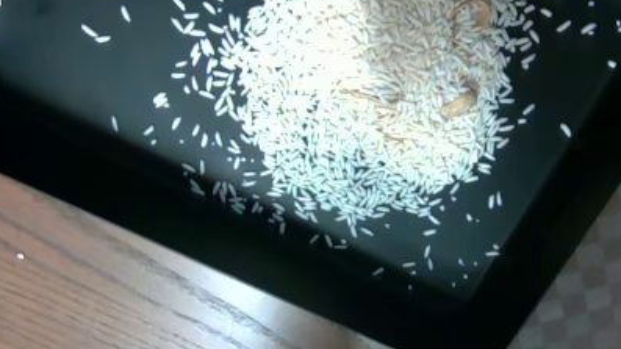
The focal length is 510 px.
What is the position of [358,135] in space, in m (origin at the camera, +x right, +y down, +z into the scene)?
(0.022, -0.017, 0.229)

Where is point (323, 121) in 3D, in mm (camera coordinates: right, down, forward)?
(6, -23, 231)

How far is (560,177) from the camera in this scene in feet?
0.72

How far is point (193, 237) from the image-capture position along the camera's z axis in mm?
228

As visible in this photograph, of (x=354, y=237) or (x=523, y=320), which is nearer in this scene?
(x=523, y=320)

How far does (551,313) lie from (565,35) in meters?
0.14

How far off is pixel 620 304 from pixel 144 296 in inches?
9.55

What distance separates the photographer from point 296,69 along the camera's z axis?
22.6 cm

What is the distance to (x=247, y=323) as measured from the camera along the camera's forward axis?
26.6 centimetres

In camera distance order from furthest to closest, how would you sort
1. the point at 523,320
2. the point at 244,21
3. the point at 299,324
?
1. the point at 299,324
2. the point at 244,21
3. the point at 523,320

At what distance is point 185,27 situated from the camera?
0.23m

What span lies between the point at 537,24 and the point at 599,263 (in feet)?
0.39

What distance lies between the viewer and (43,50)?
24.1 centimetres

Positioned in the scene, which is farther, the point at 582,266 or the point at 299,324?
the point at 299,324

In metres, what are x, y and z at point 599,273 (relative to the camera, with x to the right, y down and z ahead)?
(0.144, 0.049, 0.233)

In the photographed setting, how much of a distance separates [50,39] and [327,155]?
0.419 feet

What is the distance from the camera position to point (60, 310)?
27.5cm

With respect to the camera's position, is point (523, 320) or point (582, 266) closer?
point (523, 320)

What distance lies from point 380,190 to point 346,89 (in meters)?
0.05

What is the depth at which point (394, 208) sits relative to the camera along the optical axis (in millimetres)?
238

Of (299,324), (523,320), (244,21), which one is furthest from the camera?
(299,324)

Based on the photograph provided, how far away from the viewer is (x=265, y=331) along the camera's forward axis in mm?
266

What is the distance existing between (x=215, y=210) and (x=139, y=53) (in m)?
0.07
